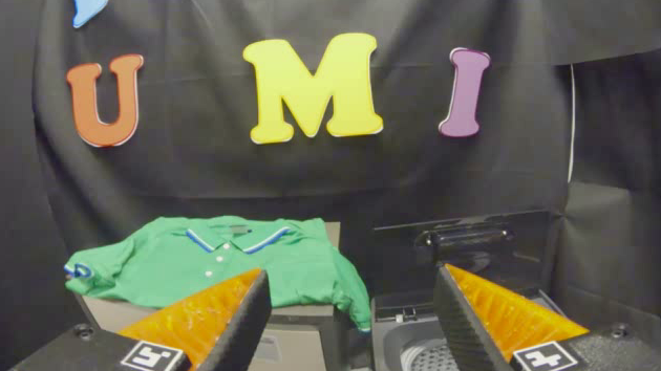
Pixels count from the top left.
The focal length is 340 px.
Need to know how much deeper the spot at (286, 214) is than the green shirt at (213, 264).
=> about 21 inches
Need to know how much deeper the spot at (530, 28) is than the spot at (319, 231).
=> about 8 inches
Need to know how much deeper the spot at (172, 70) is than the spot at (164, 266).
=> about 16 inches
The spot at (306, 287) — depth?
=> about 15 inches
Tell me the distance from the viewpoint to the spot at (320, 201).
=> about 38 inches
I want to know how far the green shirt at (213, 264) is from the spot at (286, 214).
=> about 21 inches
